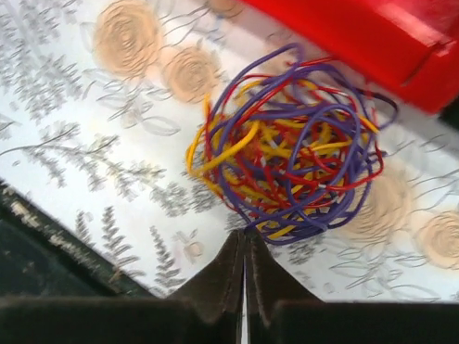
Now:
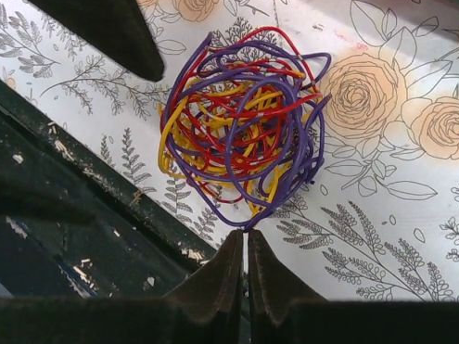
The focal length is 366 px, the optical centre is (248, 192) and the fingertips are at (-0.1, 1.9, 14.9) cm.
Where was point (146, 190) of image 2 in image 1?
[132, 274]
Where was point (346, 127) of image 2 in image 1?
[352, 231]
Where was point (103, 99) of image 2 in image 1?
[77, 173]
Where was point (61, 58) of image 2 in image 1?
[22, 120]
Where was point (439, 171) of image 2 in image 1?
[441, 278]
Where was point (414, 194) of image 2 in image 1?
[416, 297]
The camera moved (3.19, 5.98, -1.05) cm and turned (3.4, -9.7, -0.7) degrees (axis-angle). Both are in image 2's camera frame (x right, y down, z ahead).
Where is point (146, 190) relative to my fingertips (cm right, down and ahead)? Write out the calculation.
In image 1: (132, 274)
Lens distortion: small
Without the rotation = (132, 274) rotated by (-3.4, 9.7, 0.7) degrees = (195, 293)
Shift in y = 293 - 190 = 103 px
Pixels from centre = 293 - 192 = 101 px
Depth = (focal length × move down - pixels from centre × move ahead) / shift = (366 × 5.98 - 101 × (-1.05)) / 103 = (2188.68 - (-106.05)) / 103 = 2294.73 / 103 = 22.3 cm
Right of the camera = (x - centre x) × depth / focal length = (146 - 248) × 22.3 / 366 = -6.2 cm
Down from the camera = (y - centre y) × depth / focal length = (190 - 192) × 22.3 / 366 = -0.1 cm
Offset = (right, down, depth) - fingertips = (-6.2, -0.1, 22.3) - (-0.1, 1.9, 14.9) = (-6.1, -2.0, 7.4) cm
Between the fingers? no
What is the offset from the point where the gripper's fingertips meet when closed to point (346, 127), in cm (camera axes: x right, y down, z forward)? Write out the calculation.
In image 1: (352, 231)
Lens distortion: small
Without the rotation = (352, 231) rotated by (-3.4, 9.7, 0.7) degrees = (424, 258)
Shift in y = 258 - 127 = 131 px
Pixels from centre = 258 - 192 = 66 px
Depth = (focal length × move down - pixels from centre × move ahead) / shift = (366 × 5.98 - 66 × (-1.05)) / 131 = (2188.68 - (-69.3)) / 131 = 2257.98 / 131 = 17.2 cm
Right of the camera = (x - centre x) × depth / focal length = (346 - 248) × 17.2 / 366 = 4.6 cm
Down from the camera = (y - centre y) × depth / focal length = (127 - 192) × 17.2 / 366 = -3.1 cm
Offset = (right, down, depth) - fingertips = (4.6, -3.1, 17.2) - (-0.1, 1.9, 14.9) = (4.7, -5.0, 2.3) cm
Between the fingers? no
